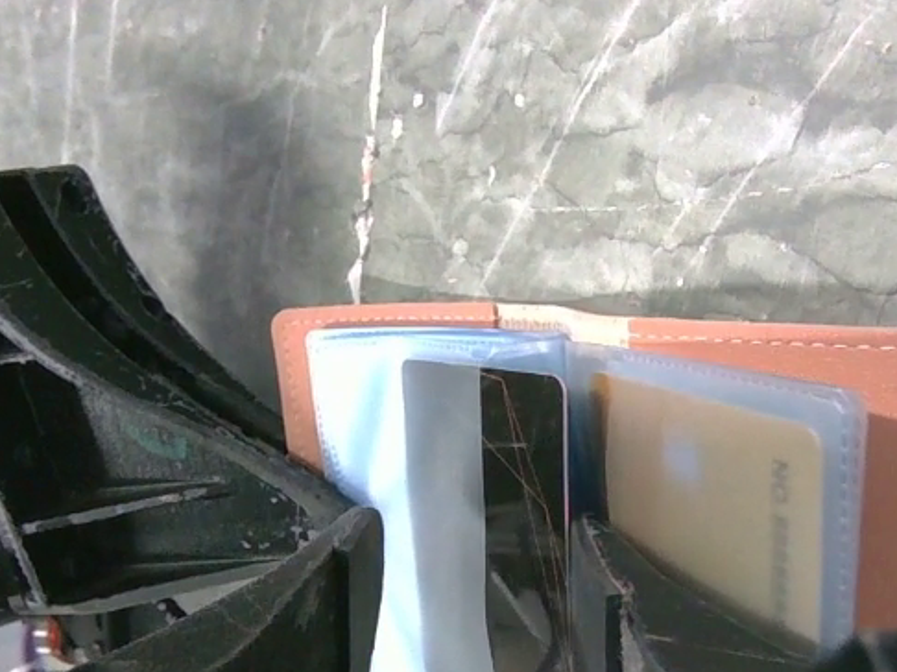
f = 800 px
Someone behind the camera has a finger on the dark credit card near (521,399). Should I tell them to slide it right or left to reach the tan card near (711,464)?
Options: left | right
right
If you were aiming the camera, would you swing it right or left to put the tan card near (711,464) dead centre?
Options: right | left
right
